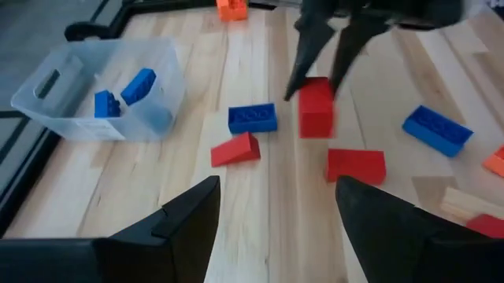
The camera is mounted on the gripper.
Starting your eye at the blue block at [428, 125] in the image and moving it to the red wedge block at [316, 109], does your gaze move left or right?
left
From the camera's view, is the claim 'the blue block at [428, 125] is not right of the red wedge block at [316, 109]' mistaken?
yes
